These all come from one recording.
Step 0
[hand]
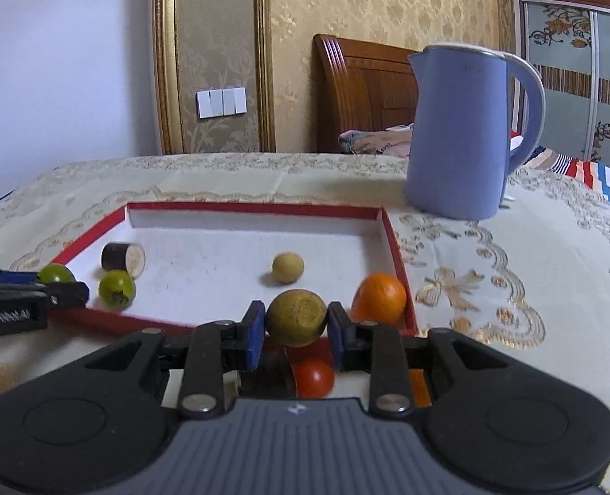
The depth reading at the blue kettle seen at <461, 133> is 37 cm.
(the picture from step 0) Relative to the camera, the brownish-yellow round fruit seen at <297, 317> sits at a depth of 14 cm.
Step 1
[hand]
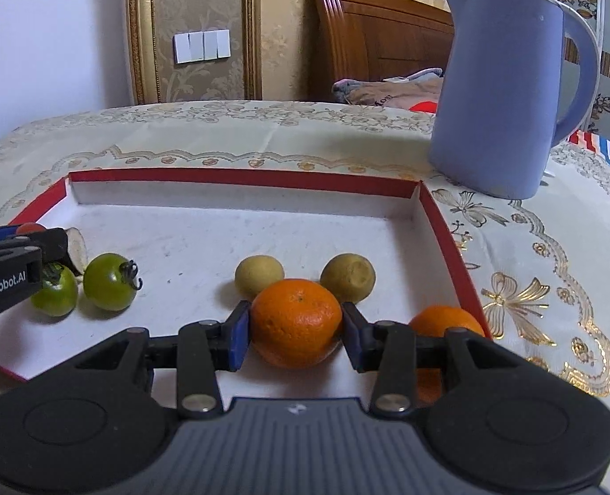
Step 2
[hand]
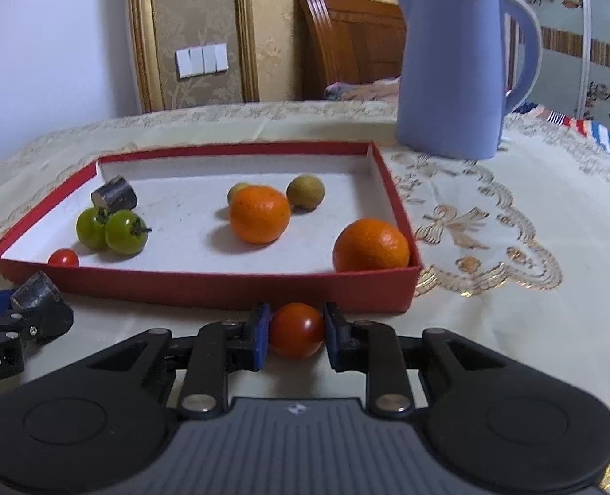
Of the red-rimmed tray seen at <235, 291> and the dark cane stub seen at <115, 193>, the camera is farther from the dark cane stub.
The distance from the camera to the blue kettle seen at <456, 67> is 32 cm.
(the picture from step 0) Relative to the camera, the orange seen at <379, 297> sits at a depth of 22 cm.
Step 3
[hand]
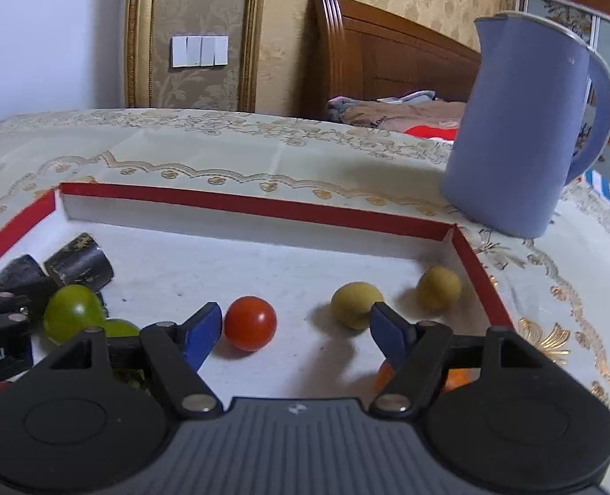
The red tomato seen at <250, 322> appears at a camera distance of 15 cm.
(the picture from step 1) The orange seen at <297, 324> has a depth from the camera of 12 cm.
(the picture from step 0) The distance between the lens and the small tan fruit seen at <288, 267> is 28 cm.
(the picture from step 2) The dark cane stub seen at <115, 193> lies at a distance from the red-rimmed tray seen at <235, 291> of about 18 cm.
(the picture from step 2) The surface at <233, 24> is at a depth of 91 cm.
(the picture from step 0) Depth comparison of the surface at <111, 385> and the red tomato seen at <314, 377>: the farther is the red tomato seen at <314, 377>.
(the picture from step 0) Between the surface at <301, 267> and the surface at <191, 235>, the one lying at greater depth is the surface at <191, 235>.
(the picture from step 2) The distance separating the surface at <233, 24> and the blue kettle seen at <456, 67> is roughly 90 cm.
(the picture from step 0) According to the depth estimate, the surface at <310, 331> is 14 cm from the camera.
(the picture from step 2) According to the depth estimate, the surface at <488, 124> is 35 cm from the camera.
